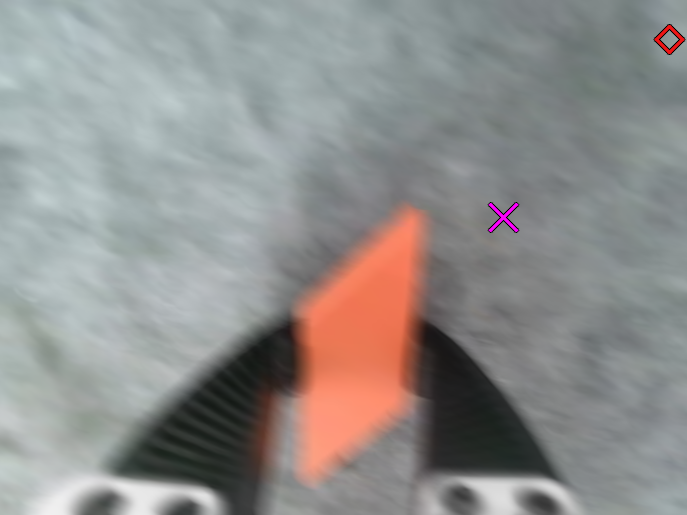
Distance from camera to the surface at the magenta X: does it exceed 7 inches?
no
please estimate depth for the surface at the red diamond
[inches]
4
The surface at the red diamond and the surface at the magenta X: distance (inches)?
2
